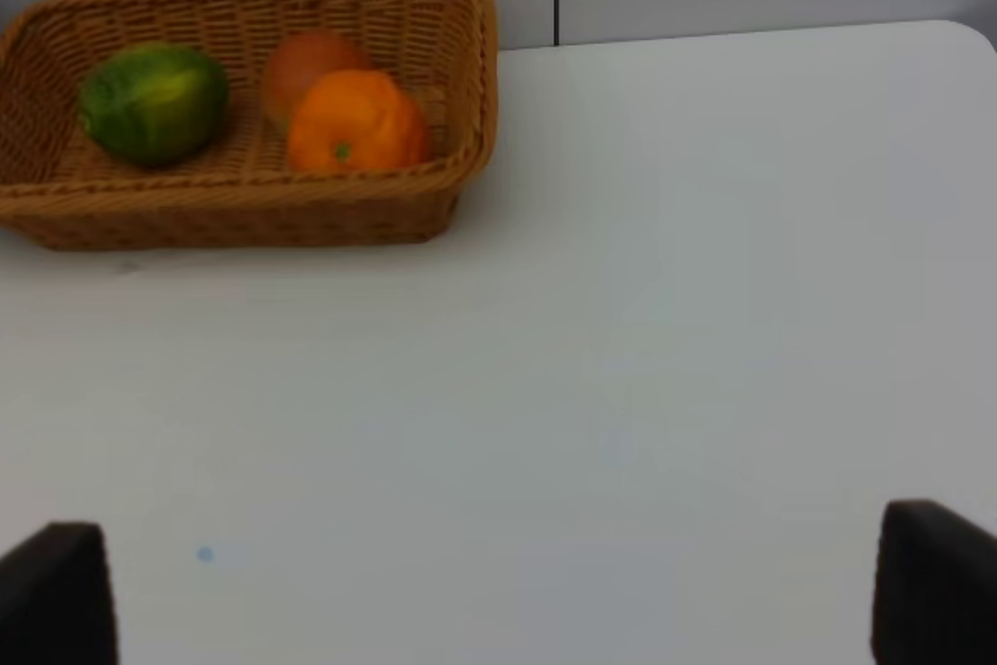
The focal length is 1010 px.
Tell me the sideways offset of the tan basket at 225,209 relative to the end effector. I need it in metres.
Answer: 0.121 m left
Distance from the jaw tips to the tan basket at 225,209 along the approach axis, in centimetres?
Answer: roughly 39.7 cm
